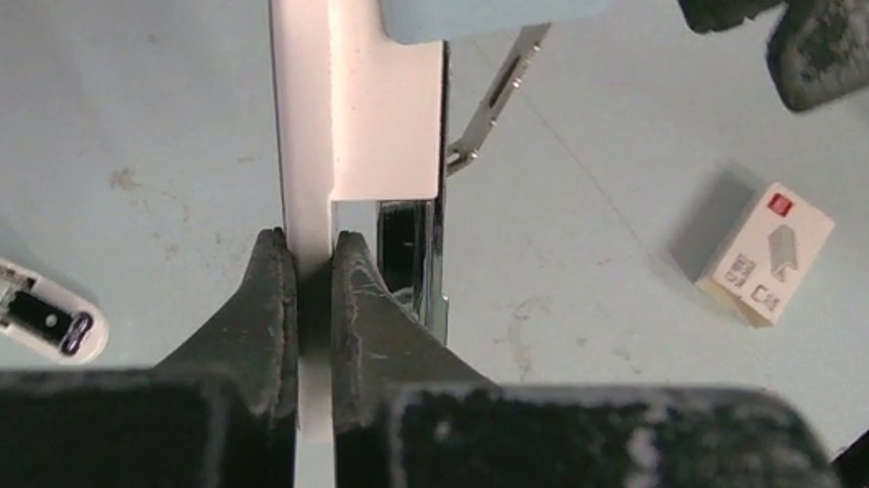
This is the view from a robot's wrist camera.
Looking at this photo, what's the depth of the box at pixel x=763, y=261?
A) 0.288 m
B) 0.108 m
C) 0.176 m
A
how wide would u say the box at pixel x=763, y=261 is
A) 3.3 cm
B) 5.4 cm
A
